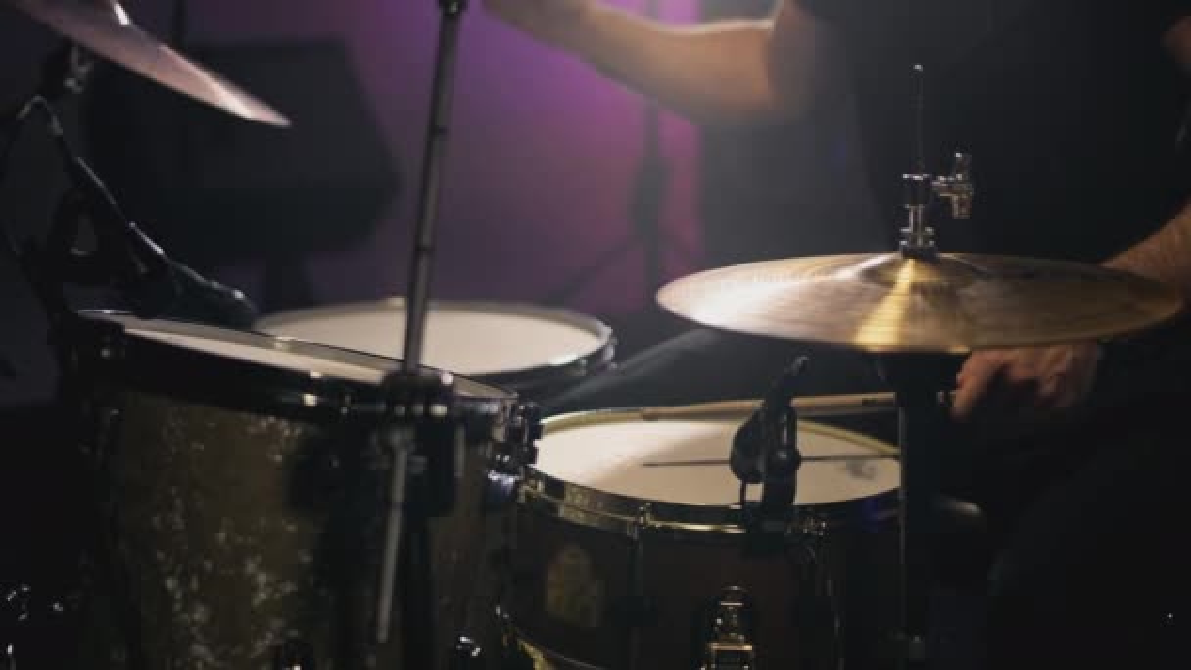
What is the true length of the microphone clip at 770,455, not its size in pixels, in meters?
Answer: 0.13 metres
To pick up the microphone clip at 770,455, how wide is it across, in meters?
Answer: 0.05 metres
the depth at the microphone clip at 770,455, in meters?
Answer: 1.38 metres
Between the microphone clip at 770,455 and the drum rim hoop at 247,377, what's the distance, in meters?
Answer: 0.37 metres
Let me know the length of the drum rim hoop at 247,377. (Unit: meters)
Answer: 0.30 metres
